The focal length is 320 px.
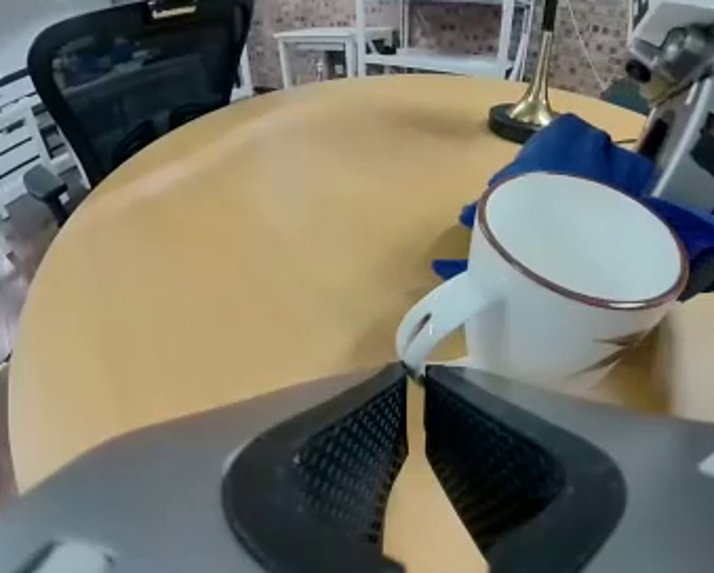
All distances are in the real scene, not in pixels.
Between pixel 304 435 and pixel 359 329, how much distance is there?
11.7cm

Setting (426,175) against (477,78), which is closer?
(426,175)

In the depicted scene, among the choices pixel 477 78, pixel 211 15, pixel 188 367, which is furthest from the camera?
pixel 477 78

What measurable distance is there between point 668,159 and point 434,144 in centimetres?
29.8

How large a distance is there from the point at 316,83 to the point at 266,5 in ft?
10.267

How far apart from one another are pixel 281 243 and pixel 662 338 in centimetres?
28.0

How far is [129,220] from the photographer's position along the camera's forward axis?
0.287 meters

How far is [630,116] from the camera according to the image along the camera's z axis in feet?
1.397

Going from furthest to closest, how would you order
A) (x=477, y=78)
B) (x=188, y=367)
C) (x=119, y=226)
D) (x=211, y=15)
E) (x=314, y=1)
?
(x=314, y=1) > (x=477, y=78) > (x=211, y=15) > (x=119, y=226) > (x=188, y=367)

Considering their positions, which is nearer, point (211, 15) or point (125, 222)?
point (125, 222)

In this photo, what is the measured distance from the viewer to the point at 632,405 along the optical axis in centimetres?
13.4

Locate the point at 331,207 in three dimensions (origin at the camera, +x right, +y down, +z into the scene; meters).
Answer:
(-0.023, -0.069, 0.277)

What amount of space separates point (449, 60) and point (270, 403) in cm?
206.1

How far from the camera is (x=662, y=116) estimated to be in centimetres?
10.6

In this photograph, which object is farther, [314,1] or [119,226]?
[314,1]

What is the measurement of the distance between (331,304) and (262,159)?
0.243m

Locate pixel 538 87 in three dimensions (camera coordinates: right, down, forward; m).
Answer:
(0.237, -0.260, 0.322)

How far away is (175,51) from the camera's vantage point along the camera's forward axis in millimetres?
507

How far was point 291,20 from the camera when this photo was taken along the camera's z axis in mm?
2422

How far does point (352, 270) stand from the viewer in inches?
8.74

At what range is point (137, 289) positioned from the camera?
223 millimetres

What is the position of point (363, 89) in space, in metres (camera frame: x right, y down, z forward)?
(0.002, -0.392, 0.560)

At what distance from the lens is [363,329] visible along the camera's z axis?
0.189 m
